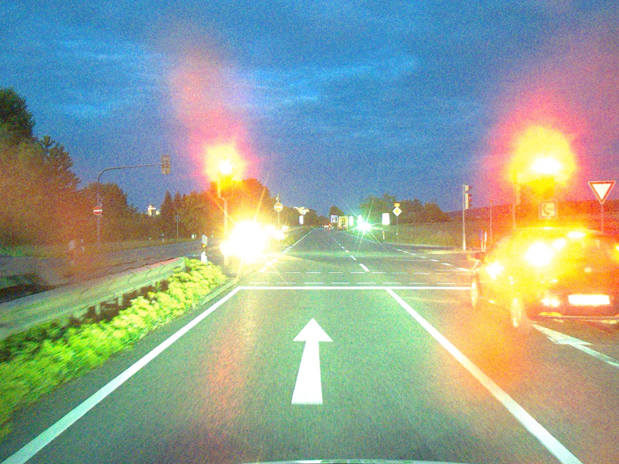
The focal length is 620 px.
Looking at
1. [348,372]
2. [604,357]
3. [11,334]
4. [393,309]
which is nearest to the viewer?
[11,334]

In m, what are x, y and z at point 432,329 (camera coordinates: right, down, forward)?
(1.80, 1.36, 9.07)

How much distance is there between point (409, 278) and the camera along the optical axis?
1773 centimetres

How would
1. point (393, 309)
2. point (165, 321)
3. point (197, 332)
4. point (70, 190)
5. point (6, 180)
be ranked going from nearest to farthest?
point (197, 332), point (165, 321), point (393, 309), point (6, 180), point (70, 190)

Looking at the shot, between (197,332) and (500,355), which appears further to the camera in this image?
(197,332)

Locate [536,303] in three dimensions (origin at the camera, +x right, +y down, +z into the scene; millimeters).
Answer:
(3084, 931, 8411)

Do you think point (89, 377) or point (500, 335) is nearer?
point (89, 377)

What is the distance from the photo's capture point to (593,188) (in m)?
20.3

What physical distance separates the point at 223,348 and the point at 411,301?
5629 mm

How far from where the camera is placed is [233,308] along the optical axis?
1122 cm

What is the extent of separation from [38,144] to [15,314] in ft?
154

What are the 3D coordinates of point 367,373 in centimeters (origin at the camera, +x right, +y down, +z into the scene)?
(60, 139, 642)

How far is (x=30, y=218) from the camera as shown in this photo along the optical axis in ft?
137

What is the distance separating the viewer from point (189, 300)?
34.8ft

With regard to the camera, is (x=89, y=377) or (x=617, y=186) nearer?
(x=89, y=377)

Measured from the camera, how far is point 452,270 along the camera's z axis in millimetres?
21797

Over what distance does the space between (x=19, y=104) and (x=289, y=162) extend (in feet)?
69.8

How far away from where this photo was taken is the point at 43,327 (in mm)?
6772

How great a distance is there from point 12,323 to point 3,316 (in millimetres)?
330

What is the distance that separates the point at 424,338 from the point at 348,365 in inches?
72.7

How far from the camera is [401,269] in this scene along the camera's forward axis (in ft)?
71.6

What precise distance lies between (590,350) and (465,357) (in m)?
1.72

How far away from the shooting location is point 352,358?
23.2 ft
